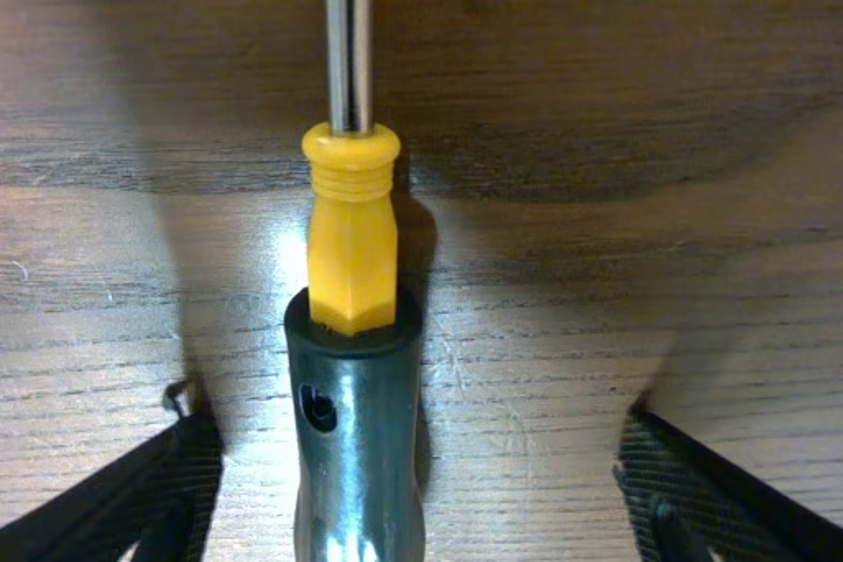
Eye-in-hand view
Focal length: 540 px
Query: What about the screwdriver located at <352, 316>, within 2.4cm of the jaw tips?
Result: No
